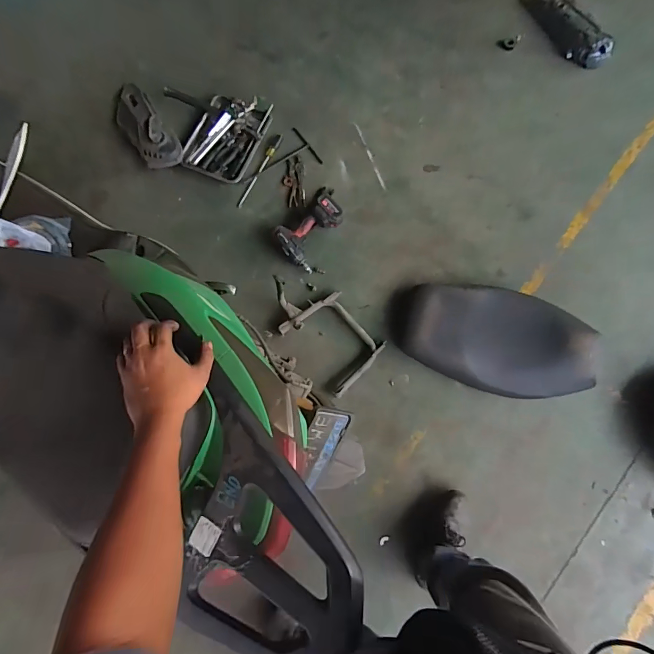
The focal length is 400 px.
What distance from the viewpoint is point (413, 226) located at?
1527mm

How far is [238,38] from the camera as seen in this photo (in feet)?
5.193

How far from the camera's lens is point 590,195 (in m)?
1.545

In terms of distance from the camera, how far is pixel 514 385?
4.206 feet

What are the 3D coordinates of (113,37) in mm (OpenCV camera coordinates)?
(-894, -1212, 1684)

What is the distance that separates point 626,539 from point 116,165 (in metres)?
2.234

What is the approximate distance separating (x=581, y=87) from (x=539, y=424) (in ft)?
4.420

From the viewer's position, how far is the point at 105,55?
1.676 m

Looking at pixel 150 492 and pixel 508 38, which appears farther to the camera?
pixel 508 38

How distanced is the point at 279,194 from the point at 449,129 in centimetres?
68.7

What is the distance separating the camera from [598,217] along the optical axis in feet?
4.755

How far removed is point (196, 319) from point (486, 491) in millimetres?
1046

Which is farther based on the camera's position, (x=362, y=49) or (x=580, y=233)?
(x=362, y=49)

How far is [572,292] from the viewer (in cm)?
139.7

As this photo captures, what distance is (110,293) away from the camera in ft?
2.046

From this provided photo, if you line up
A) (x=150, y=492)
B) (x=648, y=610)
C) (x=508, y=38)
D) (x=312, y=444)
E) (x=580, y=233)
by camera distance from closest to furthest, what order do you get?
(x=150, y=492)
(x=312, y=444)
(x=648, y=610)
(x=580, y=233)
(x=508, y=38)

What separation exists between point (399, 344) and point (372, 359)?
10.1 cm

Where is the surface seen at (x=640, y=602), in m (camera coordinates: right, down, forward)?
(0.918, 0.807, 1.178)

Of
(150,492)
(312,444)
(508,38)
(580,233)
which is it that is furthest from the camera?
(508,38)

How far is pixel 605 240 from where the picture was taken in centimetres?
141.1

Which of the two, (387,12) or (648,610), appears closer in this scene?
(648,610)

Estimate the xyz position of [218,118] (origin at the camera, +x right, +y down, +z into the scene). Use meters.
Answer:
(-0.411, -0.793, 1.528)

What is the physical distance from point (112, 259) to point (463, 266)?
1.143m
